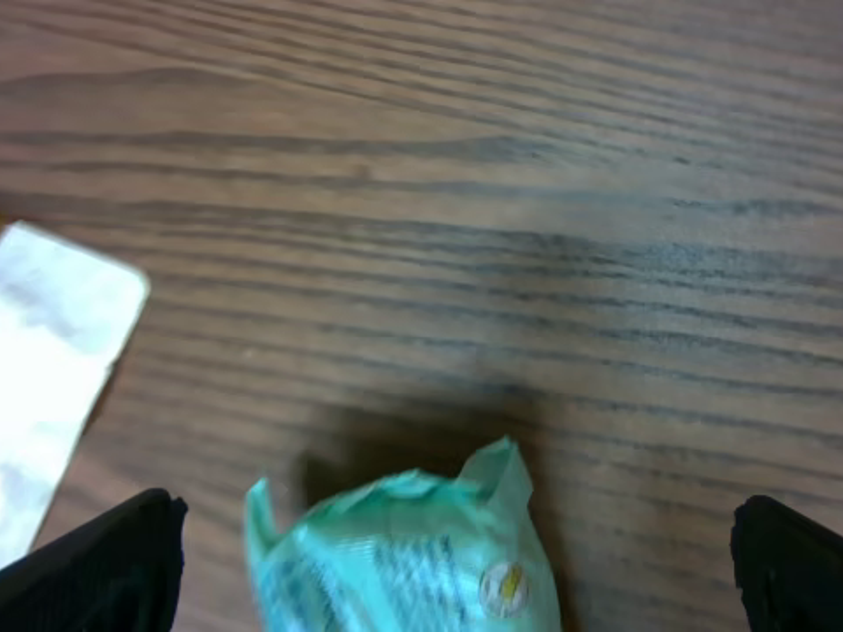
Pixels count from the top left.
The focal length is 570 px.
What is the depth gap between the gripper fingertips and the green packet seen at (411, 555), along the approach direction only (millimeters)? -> 15 millimeters.
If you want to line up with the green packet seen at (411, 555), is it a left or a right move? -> Left.
